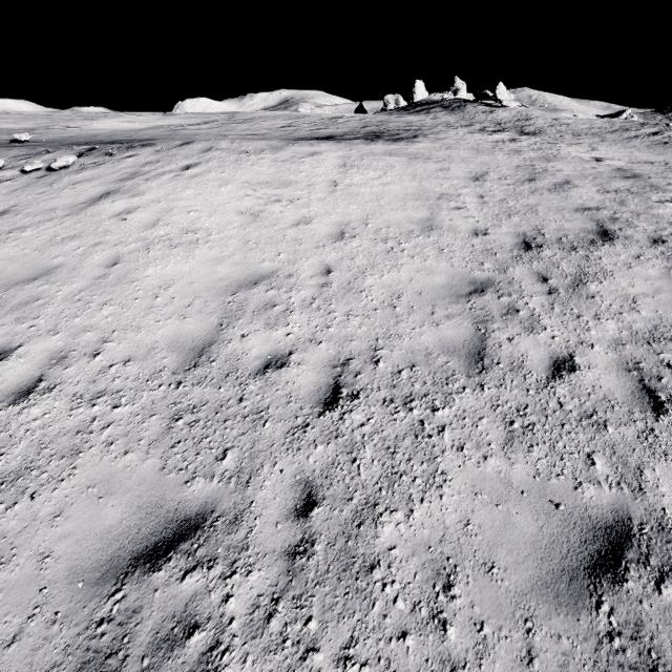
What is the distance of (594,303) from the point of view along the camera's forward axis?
584 centimetres

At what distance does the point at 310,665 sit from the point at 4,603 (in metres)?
2.70

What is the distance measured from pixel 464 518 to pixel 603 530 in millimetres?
1281

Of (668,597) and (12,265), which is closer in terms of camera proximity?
(668,597)

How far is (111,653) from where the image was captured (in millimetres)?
2662

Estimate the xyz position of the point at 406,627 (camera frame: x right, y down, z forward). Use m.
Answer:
(0.58, 2.37, 2.74)

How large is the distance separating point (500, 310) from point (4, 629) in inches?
270

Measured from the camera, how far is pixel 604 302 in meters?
5.87

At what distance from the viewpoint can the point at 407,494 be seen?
3.51 meters

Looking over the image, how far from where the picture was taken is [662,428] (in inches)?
158

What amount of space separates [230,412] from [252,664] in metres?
2.41

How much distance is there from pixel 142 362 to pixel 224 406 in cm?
155

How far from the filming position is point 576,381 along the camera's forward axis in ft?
15.0

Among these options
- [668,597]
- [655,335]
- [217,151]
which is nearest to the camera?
[668,597]

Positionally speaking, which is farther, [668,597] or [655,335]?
[655,335]

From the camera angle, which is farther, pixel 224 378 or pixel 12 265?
pixel 12 265

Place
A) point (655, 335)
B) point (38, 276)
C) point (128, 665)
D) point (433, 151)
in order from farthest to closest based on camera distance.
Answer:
point (433, 151), point (38, 276), point (655, 335), point (128, 665)

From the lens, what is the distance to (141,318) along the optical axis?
547 centimetres

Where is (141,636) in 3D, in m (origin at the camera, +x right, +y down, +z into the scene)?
(-1.58, 2.45, 2.73)

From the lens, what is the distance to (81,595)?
2938 mm

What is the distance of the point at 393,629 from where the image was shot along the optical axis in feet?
8.96

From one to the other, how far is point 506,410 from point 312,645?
10.5 ft

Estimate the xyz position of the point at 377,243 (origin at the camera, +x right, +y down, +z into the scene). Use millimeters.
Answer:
(894, -2004, 7246)
